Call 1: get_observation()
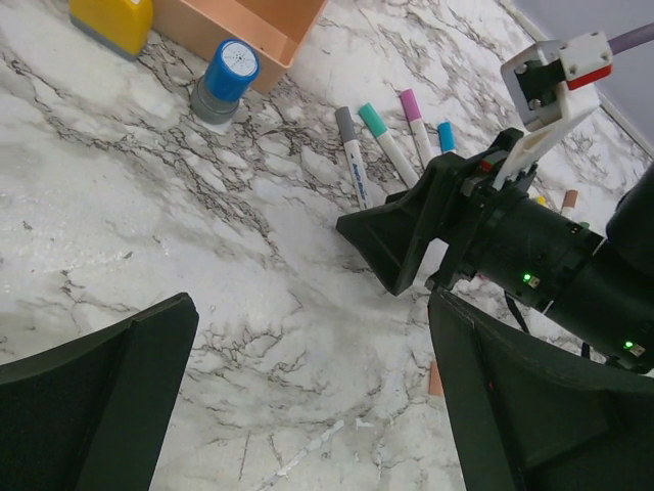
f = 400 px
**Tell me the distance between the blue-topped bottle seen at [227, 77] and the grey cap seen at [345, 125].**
13.1 centimeters

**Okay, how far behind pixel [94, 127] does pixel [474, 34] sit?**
22.2 centimeters

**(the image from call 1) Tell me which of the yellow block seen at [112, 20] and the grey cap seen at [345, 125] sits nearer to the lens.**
the yellow block

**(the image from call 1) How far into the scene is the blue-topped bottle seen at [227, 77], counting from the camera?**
24.2 centimeters

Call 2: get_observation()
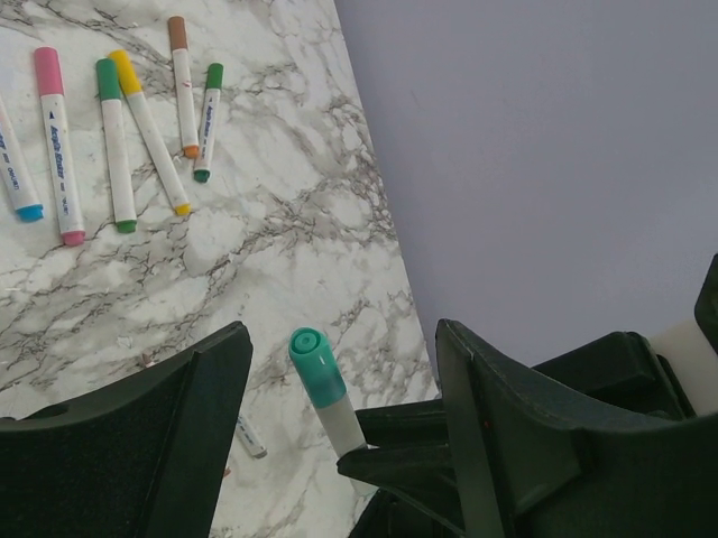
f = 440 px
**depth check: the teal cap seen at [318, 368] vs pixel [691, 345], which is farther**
pixel [691, 345]

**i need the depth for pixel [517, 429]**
7.4 centimeters

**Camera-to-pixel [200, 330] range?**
34.1 centimeters

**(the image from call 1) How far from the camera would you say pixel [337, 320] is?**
32.8 centimeters

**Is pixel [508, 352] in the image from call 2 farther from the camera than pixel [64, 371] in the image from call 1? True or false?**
true

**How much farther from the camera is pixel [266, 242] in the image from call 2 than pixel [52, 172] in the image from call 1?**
19.1 centimeters

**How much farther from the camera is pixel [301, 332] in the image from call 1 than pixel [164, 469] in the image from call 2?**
22.7 centimeters

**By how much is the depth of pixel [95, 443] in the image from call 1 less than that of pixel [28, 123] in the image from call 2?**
17.4 centimeters

